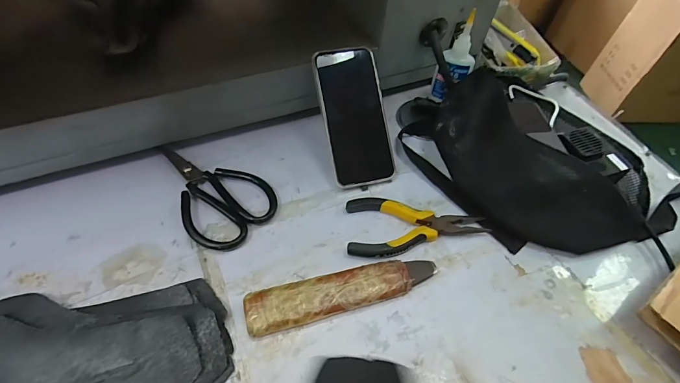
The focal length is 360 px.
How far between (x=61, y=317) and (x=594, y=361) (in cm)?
48.5

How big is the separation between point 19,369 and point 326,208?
0.30m

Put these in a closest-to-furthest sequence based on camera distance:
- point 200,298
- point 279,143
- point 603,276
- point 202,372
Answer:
1. point 202,372
2. point 200,298
3. point 603,276
4. point 279,143

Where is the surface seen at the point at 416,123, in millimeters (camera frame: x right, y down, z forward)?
(105, -93, 499)

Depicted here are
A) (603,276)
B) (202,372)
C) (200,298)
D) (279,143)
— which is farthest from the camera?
(279,143)

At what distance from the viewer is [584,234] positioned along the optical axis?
15.62 inches

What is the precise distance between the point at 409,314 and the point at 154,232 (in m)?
0.28

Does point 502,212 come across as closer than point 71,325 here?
No

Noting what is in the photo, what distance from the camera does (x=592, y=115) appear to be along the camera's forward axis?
0.54m

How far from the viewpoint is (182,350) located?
1.004 ft

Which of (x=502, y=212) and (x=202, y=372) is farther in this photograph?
(x=502, y=212)

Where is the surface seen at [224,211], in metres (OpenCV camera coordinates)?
(-0.130, 0.022, 0.410)

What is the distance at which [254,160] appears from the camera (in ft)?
1.49

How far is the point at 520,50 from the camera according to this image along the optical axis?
578 millimetres

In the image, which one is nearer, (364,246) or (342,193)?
(364,246)

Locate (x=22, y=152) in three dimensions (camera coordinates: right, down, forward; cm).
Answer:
(-32.5, -4.0, 37.3)

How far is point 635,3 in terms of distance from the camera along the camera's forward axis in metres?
1.65

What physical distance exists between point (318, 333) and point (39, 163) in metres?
0.35

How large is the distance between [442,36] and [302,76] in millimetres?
203

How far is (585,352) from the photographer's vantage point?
1.125ft

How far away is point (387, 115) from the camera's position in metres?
0.53

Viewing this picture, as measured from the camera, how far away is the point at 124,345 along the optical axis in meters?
0.30

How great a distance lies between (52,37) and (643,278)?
70.9 centimetres
